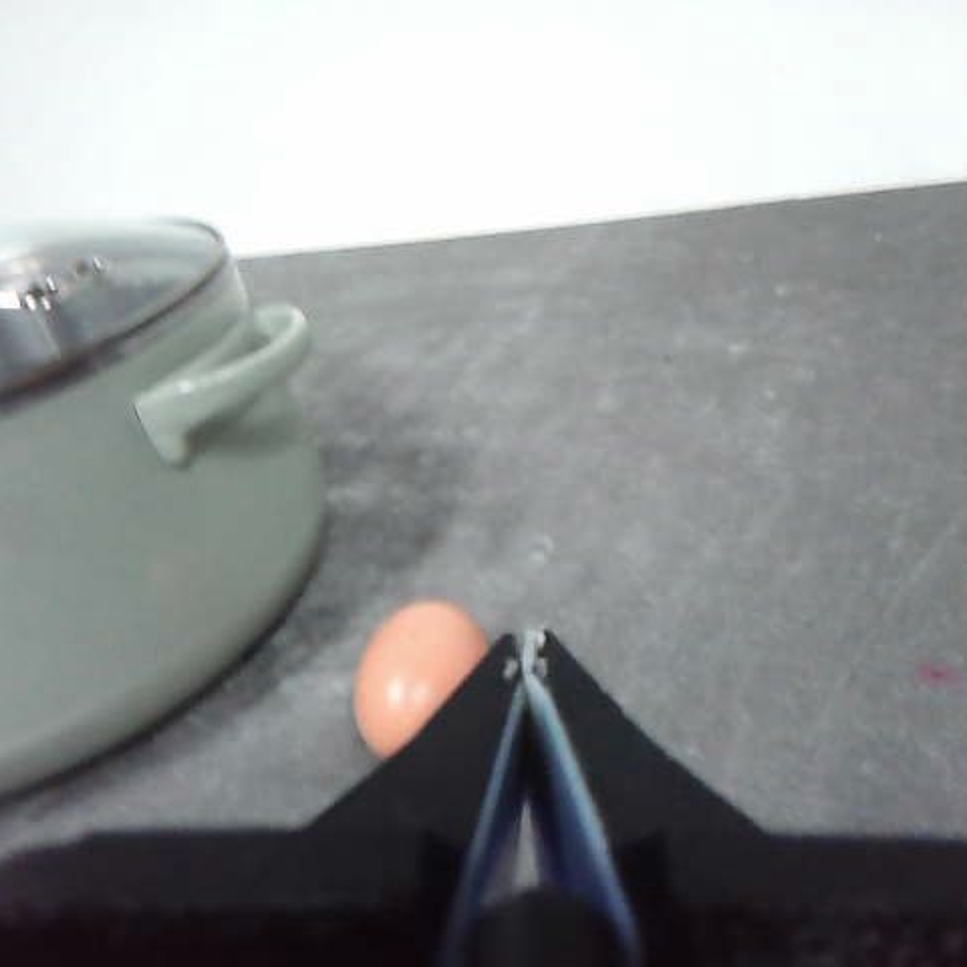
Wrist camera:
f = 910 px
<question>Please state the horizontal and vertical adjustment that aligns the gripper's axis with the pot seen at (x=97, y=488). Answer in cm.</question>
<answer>Left: 13.0 centimetres / down: 3.0 centimetres.</answer>
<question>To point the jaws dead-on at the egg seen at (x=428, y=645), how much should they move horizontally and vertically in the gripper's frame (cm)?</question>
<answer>Left: 3.2 centimetres / down: 8.2 centimetres.</answer>
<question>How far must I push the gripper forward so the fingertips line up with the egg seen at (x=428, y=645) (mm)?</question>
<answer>137 millimetres.</answer>
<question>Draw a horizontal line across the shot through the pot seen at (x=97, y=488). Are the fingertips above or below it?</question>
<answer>Below.</answer>
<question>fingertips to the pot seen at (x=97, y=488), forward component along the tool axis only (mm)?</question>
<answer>143 millimetres.</answer>
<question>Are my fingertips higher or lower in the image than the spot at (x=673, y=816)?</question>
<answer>Higher.</answer>
